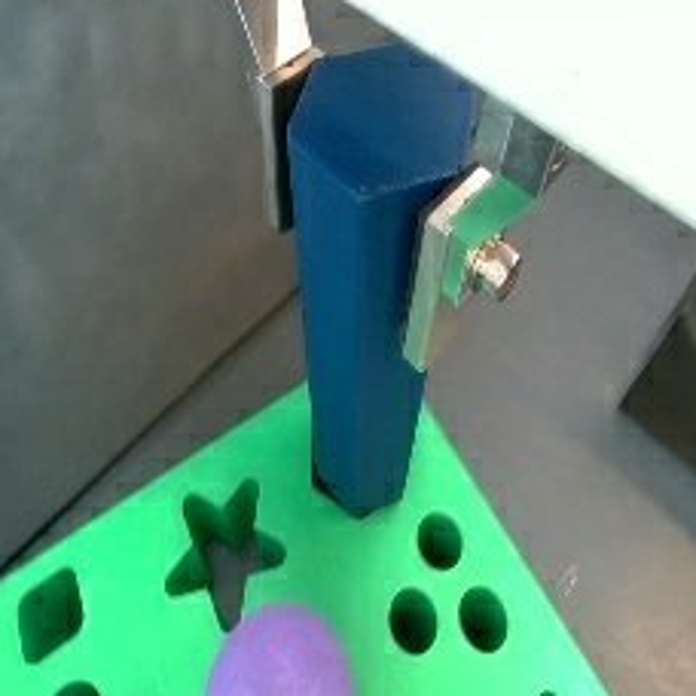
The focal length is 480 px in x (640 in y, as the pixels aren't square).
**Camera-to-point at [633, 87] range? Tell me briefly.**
Estimated at 6.5 cm.

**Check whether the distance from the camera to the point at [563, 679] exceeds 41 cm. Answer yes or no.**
No.

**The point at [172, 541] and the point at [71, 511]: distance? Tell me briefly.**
Approximately 10.2 cm.

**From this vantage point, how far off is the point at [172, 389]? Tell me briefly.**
Roughly 31.3 cm from the viewpoint.

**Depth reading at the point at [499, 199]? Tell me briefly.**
The camera is 11.1 cm from the point at [499, 199].

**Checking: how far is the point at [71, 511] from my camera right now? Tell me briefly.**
28.3 cm or so.

